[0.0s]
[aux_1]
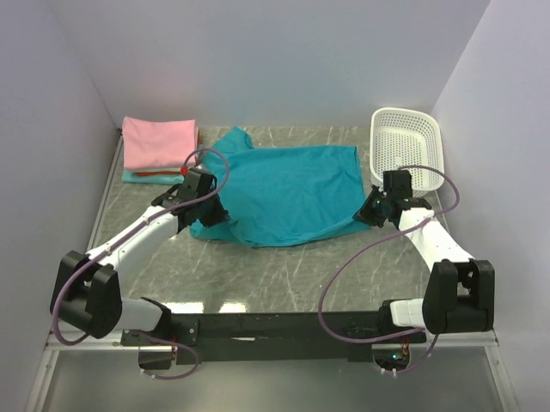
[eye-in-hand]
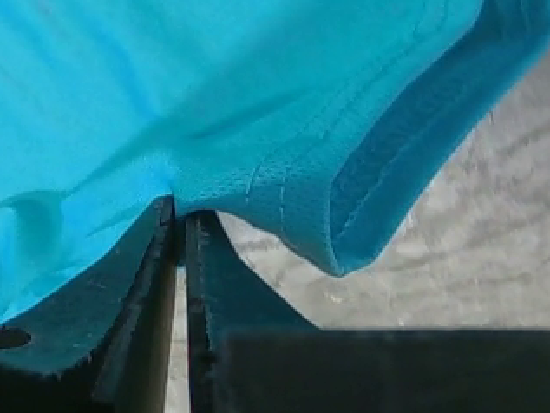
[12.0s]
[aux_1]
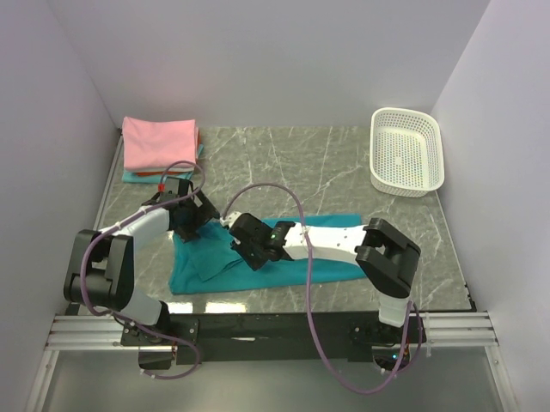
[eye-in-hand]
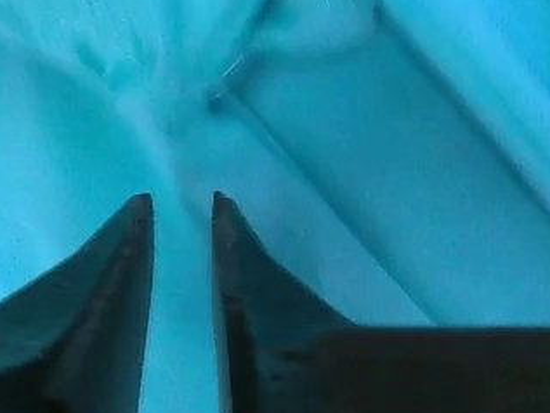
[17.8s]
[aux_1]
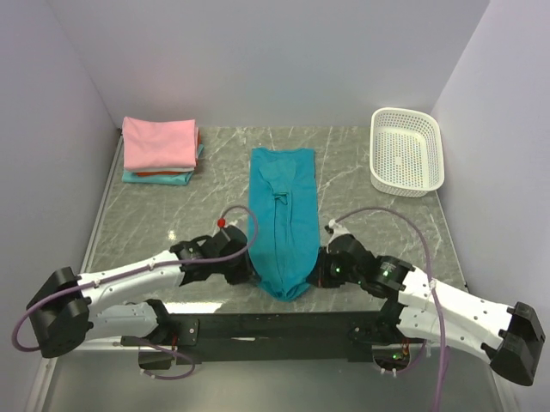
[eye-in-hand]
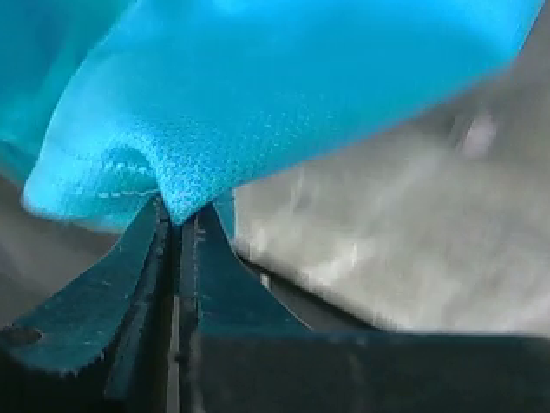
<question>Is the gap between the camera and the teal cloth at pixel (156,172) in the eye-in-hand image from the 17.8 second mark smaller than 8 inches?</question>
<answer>yes</answer>
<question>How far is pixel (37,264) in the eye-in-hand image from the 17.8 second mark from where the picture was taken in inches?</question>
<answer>11.7 inches</answer>
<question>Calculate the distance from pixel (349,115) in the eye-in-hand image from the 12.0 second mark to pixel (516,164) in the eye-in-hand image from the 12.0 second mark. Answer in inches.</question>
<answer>1.6 inches</answer>
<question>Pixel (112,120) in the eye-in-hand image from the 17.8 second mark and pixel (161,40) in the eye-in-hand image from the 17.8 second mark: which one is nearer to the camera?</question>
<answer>pixel (112,120) in the eye-in-hand image from the 17.8 second mark</answer>
